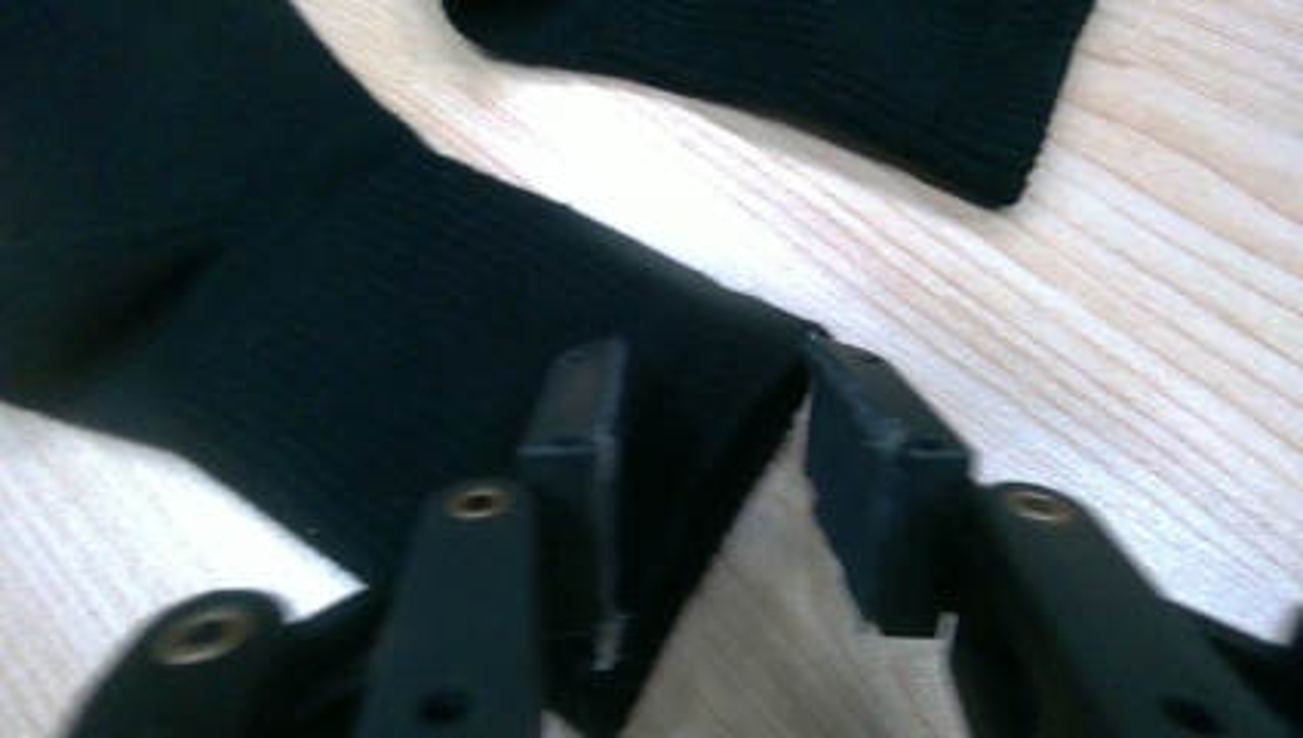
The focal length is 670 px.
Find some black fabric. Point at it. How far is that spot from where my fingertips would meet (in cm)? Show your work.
Where the fingertips would meet: pixel (703, 407), depth ≈ 11.2 cm
Black fabric: pixel (296, 302), depth ≈ 10.8 cm
Ahead = object depth - fingertip depth = 10.8 - 11.2 = -0.4 cm
Right of the fingertips ≈ -6.6 cm
Down from the fingertips ≈ -1.7 cm
Straight-line distance = √(ahead² + right² + down²) = √((-0.4)² + (-6.6)² + (-1.7)²) = 6.8 cm
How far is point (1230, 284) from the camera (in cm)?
12.1
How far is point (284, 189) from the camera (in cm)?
12.5
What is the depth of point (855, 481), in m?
0.077
